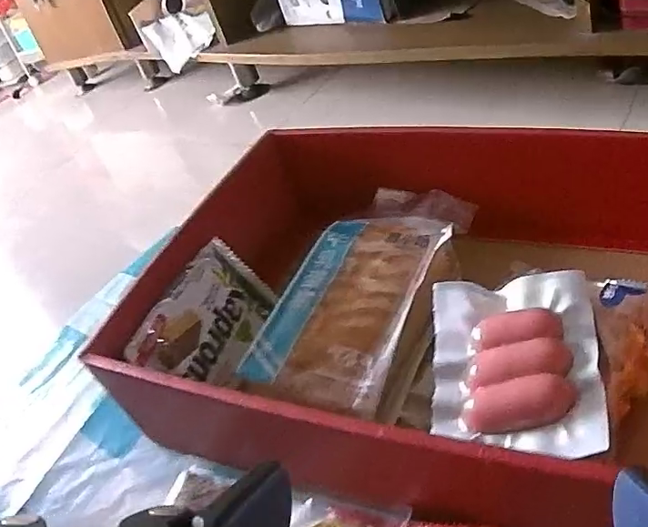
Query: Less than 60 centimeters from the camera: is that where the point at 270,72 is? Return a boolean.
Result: false
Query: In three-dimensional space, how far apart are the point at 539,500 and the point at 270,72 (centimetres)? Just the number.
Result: 128.8
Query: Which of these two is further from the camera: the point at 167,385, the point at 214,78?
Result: point at 214,78
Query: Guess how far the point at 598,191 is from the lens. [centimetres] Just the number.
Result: 32.1
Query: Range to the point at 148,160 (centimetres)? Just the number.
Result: 131.7
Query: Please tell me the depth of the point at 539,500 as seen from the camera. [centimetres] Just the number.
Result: 20.1
